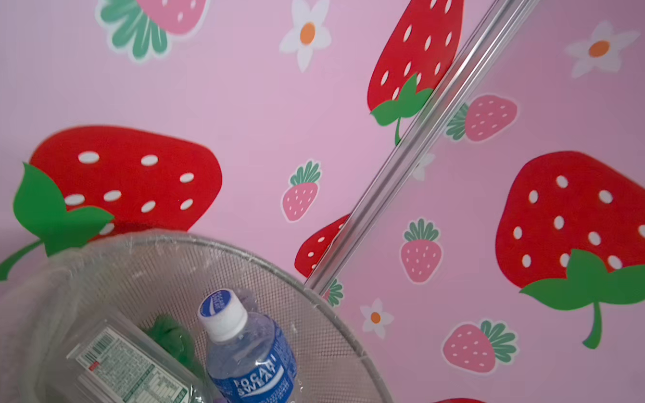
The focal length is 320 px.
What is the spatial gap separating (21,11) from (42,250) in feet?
0.596

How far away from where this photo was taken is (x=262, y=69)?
32.3cm

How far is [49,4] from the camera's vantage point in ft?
0.616

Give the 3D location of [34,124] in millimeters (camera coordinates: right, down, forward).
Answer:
(-207, -52, 213)

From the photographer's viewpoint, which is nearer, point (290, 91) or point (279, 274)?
point (279, 274)

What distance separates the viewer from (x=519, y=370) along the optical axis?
44.2 cm

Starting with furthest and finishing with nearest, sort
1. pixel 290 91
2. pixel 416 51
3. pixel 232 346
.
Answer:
1. pixel 416 51
2. pixel 290 91
3. pixel 232 346

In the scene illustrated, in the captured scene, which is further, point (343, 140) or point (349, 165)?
point (349, 165)

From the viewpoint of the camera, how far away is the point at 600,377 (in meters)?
0.401

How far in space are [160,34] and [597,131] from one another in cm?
49.3

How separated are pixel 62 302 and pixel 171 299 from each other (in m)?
0.083

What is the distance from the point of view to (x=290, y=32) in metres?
0.326

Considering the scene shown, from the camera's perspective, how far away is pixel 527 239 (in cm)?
46.2

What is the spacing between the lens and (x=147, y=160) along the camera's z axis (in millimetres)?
285

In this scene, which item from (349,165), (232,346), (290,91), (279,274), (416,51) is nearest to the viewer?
(232,346)

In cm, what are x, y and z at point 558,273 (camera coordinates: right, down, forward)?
(29.1, 8.8, 43.8)

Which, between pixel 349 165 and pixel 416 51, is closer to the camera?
pixel 416 51

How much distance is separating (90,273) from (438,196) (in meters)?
0.472

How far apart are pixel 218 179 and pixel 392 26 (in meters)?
0.262

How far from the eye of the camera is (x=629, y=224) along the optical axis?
1.353ft

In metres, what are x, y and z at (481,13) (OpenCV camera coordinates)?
(0.216, -0.241, 0.508)

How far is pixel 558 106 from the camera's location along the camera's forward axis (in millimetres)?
467

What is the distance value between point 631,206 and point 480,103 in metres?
0.211
